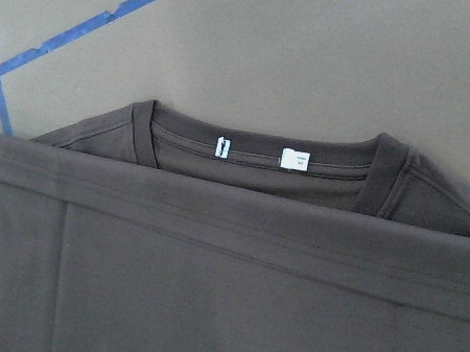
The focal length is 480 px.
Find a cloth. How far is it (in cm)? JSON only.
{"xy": [164, 284], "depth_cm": 35.5}
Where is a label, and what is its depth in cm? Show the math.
Position in the image: (295, 159)
Edge pixels: (281, 157), (307, 162)
Size in pixels = sqrt((307 - 281)**2 + (162 - 157)**2) = 26 px
Physical size ~ 1.8 cm
Depth = focal length * physical size / size in pixels = 480 * 1.8 / 26 = 33.2 cm
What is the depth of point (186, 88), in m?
0.351
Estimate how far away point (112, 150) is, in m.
0.371
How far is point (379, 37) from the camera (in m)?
0.305
